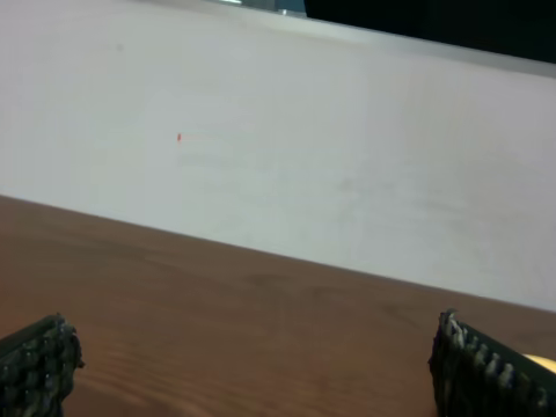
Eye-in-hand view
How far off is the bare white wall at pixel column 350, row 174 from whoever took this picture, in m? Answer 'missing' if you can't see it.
approx. 0.601 meters

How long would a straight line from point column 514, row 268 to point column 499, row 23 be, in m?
approx. 0.384 meters

